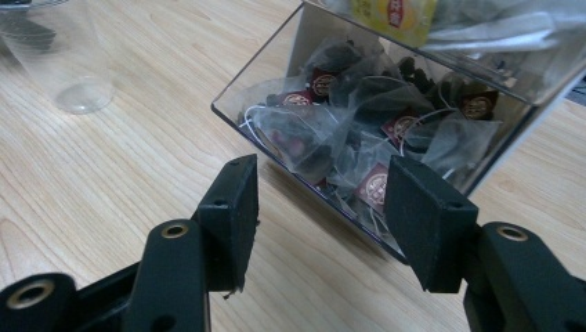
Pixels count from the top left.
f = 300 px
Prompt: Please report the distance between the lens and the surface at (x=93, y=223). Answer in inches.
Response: 7.8 in

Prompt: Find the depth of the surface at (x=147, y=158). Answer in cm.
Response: 23.5 cm

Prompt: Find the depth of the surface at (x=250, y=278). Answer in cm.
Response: 18.4 cm

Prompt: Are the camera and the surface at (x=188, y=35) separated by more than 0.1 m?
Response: yes

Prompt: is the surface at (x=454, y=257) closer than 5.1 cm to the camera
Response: no

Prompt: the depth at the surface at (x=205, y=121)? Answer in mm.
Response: 268 mm

